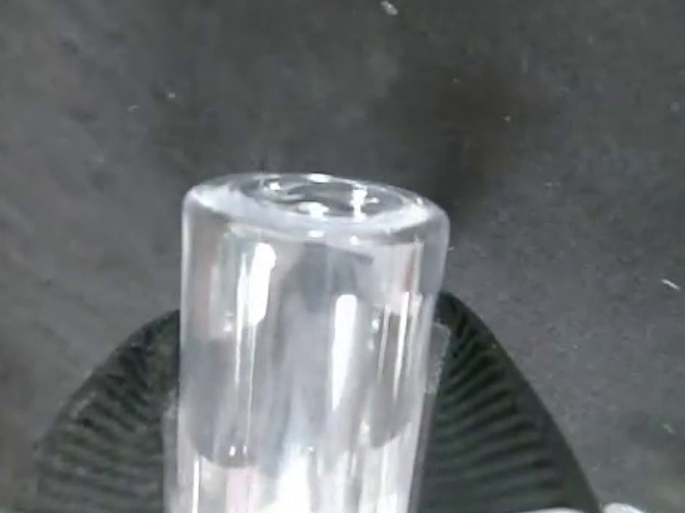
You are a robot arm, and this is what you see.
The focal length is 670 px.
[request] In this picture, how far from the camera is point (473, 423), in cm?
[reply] 9.9 cm.
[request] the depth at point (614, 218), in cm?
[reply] 13.3 cm.
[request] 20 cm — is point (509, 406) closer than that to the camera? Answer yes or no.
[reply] Yes.
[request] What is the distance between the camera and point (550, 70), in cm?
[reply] 12.0 cm.
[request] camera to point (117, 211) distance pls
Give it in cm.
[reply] 13.9 cm.
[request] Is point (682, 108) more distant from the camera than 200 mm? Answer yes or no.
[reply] No.
